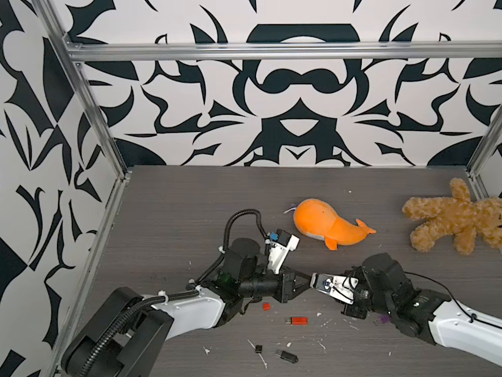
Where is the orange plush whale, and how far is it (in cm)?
(316, 217), 102.1 cm
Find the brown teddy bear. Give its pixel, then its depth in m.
(467, 219), 1.017 m
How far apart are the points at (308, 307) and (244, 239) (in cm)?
29.8
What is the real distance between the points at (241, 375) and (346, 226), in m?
0.46
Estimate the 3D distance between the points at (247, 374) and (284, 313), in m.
0.16
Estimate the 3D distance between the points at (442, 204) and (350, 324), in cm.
42.0
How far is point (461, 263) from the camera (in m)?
1.02
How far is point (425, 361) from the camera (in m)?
0.85
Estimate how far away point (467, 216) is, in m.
1.02
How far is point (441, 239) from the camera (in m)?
1.03
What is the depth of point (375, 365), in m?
0.85
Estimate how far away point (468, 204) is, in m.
1.03
